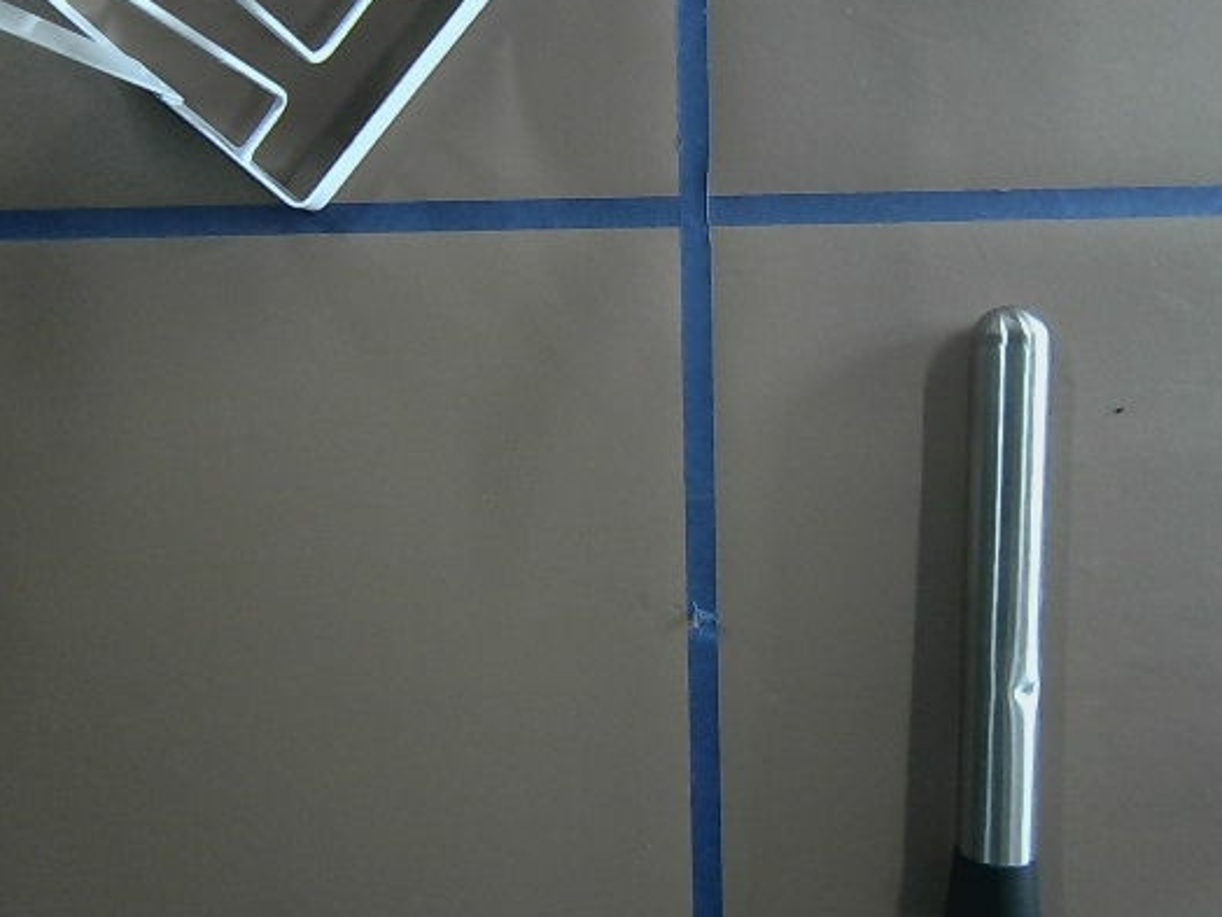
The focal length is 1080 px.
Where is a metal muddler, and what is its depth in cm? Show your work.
Location: (992, 878)
Edge pixels: (967, 613), (1041, 614)
Size in the image = sqrt((1041 - 967)**2 + (614 - 613)**2) = 74 px
True size ~ 2.3 cm
Distance from the camera = focal length * true size / size in the image = 1080 * 2.3 / 74 = 33.6 cm
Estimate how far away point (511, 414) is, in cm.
34.8
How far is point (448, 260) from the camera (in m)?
0.346
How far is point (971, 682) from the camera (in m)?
0.347
